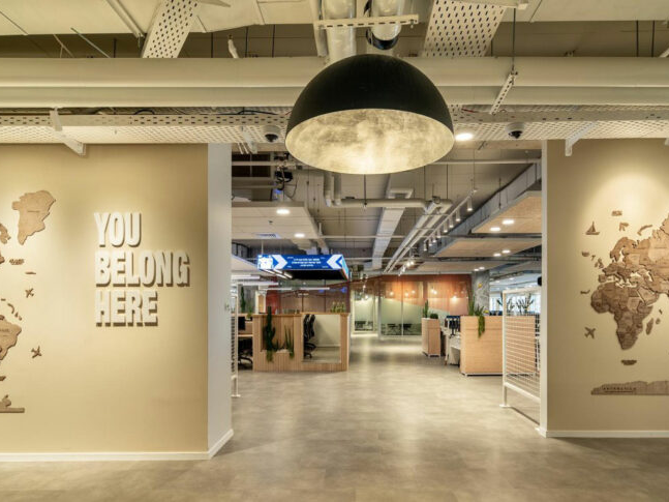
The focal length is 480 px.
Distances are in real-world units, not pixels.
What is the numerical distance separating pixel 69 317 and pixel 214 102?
2.75m

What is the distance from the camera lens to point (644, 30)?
393cm

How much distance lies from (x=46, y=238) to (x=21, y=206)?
404 mm

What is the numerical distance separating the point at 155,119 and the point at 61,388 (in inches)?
111

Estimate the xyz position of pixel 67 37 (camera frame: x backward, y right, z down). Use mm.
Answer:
(-4083, -2235, -1787)

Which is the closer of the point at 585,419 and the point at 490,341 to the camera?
the point at 585,419

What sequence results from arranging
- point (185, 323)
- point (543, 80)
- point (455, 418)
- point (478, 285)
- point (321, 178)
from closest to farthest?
point (543, 80)
point (185, 323)
point (455, 418)
point (321, 178)
point (478, 285)

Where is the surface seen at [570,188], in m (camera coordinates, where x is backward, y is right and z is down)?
(-5.30, 2.64, -0.70)

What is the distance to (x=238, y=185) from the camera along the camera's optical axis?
27.1 ft

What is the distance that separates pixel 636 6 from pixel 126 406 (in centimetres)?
536

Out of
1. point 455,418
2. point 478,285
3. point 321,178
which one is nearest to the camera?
point 455,418

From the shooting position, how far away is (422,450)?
4.81 meters

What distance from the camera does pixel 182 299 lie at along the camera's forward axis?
485cm

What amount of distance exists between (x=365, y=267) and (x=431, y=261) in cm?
468

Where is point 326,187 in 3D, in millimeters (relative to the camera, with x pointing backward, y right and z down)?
(-7635, -128, -1004)

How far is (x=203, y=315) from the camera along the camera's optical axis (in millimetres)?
4843

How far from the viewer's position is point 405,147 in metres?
1.87

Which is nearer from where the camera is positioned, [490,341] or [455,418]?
[455,418]

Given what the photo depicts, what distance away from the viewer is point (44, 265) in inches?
193

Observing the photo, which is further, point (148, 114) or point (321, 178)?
point (321, 178)

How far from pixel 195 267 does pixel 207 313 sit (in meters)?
0.47

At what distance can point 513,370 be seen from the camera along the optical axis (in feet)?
26.5

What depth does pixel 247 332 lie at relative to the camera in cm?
1160
